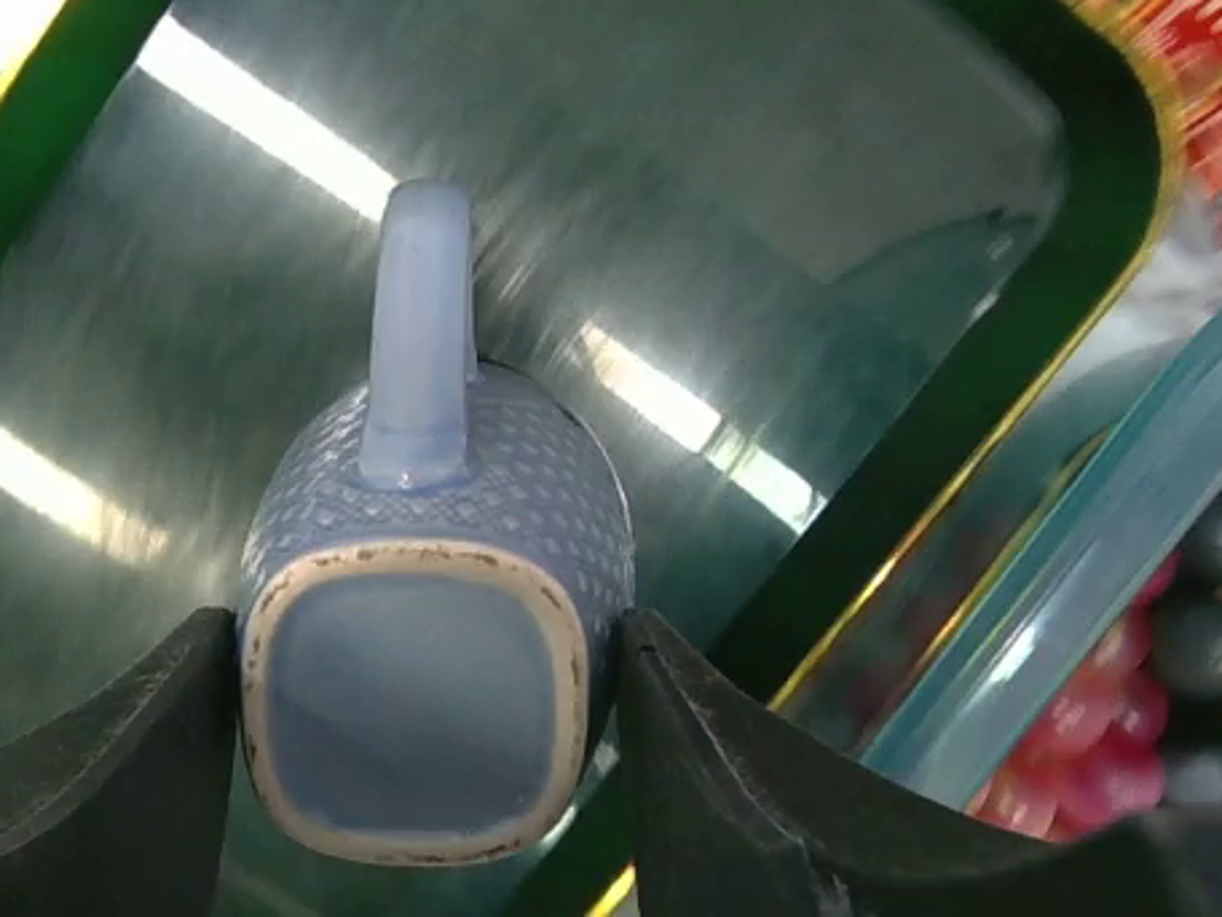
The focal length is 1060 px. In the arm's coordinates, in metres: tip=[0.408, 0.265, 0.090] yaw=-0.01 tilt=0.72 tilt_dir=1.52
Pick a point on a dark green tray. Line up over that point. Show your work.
Dark green tray: pixel (708, 111)
Going straight down, the gripper lands at: (430, 632)
Error right in the image ≈ 0.055 m
Error up in the image ≈ 0.085 m
Image right, in the arm's axes = (cos(yaw), sin(yaw)) = (cos(-0.01), sin(-0.01)) = (1.000, -0.010)
Image up, in the arm's axes = (-sin(yaw), cos(yaw)) = (0.010, 1.000)
Move = error right × image right + error up × image up = 0.055 × (1.000, -0.010) + 0.085 × (0.010, 1.000) = (0.056, 0.084) m
Goal = tip + move = (0.408, 0.265) + (0.056, 0.084) = (0.464, 0.349) m
Length of the move = √(0.056² + 0.084²) = 0.101 m
Lined up before moving (within 0.02 m)? 0.101 ≥ 0.02, so no
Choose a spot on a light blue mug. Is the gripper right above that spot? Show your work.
Light blue mug: pixel (440, 548)
Going straight down, the gripper lands at: (430, 632)
Error right in the image ≈ 0.001 m
Error up in the image ≈ 0.017 m
Image right, in the arm's axes = (cos(yaw), sin(yaw)) = (cos(-0.01), sin(-0.01)) = (1.000, -0.010)
Image up, in the arm's axes = (-sin(yaw), cos(yaw)) = (0.010, 1.000)
Move = error right × image right + error up × image up = 0.001 × (1.000, -0.010) + 0.017 × (0.010, 1.000) = (0.001, 0.017) m
Goal = tip + move = (0.408, 0.265) + (0.001, 0.017) = (0.409, 0.282) m
Length of the move = √(0.001² + 0.017²) = 0.017 m
Lined up (within 0.02 m)? 0.017 < 0.02, so yes
